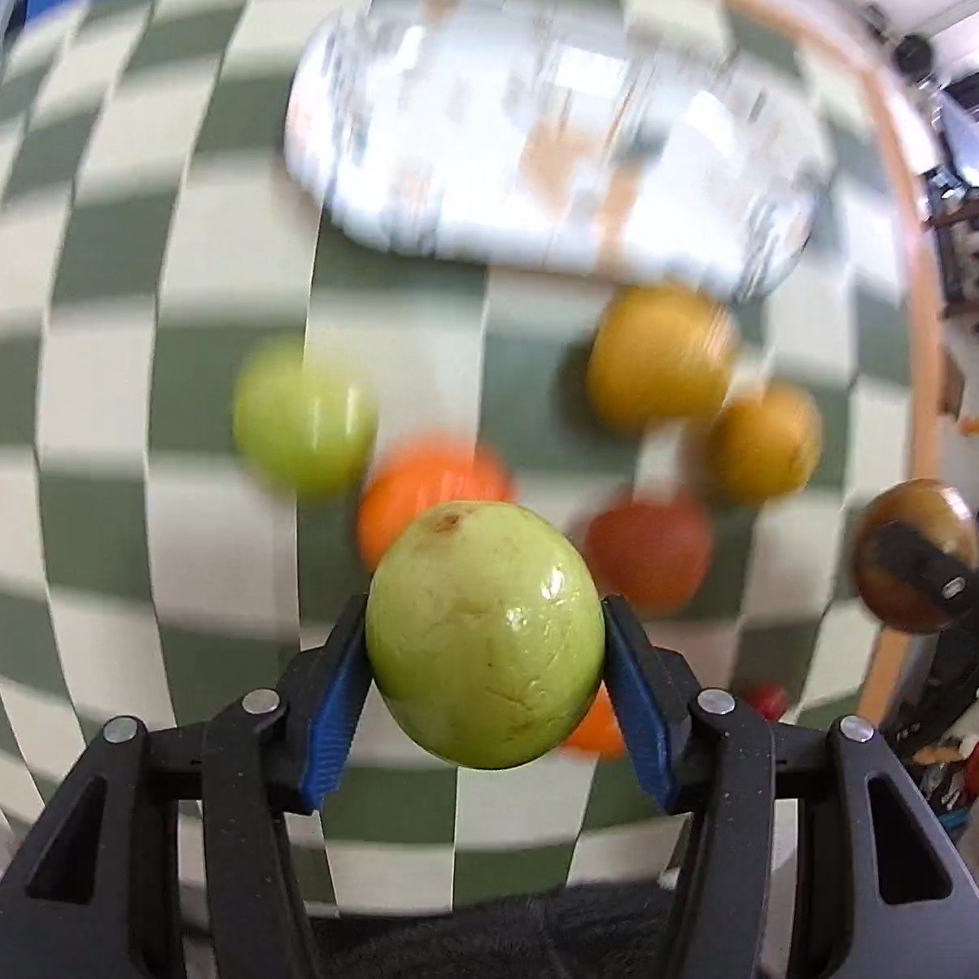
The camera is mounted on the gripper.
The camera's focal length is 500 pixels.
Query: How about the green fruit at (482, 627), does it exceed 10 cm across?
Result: No.
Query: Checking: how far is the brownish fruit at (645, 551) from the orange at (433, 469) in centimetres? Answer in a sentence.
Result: The 3D distance between the brownish fruit at (645, 551) and the orange at (433, 469) comes to 9.3 cm.
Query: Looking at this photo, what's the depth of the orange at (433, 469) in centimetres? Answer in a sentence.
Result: The orange at (433, 469) is at a depth of 19.0 cm.
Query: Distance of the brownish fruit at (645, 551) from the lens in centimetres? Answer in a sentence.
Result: From where the picture was taken, the brownish fruit at (645, 551) is about 19.8 cm away.
